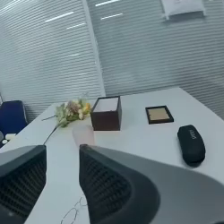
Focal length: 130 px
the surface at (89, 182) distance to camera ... 4.3 inches.
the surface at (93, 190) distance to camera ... 4.1 inches.
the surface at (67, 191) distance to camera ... 14.6 inches.
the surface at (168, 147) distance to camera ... 20.0 inches.
